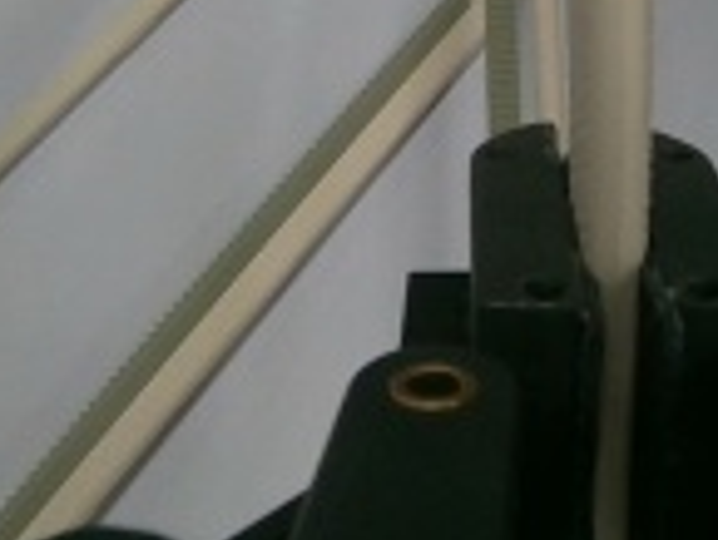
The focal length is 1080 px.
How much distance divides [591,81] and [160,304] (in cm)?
13.1

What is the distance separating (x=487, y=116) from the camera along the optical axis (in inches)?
8.52

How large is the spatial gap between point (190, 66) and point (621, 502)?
15.6 centimetres

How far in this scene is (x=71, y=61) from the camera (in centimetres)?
21.9

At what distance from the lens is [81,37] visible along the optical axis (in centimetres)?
22.3

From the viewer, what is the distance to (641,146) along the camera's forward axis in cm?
8.6

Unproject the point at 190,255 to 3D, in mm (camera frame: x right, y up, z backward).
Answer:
(-31, 3, -206)

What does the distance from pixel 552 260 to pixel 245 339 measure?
0.120 meters

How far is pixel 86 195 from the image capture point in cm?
21.0

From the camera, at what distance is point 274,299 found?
0.203m

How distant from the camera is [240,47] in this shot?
0.729 feet

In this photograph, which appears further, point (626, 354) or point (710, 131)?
point (710, 131)

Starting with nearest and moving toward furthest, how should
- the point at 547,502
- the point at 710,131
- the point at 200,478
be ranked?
the point at 547,502 < the point at 200,478 < the point at 710,131

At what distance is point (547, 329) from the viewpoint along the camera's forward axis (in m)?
0.081

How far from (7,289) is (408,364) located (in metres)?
0.141

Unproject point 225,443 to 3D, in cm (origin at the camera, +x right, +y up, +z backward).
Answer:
(-2.2, -2.9, -19.3)

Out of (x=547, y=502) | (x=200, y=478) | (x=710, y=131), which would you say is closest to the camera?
(x=547, y=502)

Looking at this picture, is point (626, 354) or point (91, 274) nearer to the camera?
point (626, 354)

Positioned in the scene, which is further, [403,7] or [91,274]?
[403,7]

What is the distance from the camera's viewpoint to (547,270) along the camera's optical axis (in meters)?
0.085

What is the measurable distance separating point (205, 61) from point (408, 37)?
0.042 metres

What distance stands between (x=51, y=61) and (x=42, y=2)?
15 millimetres

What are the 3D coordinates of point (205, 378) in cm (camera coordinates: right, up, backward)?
(-2.6, -1.9, -19.7)
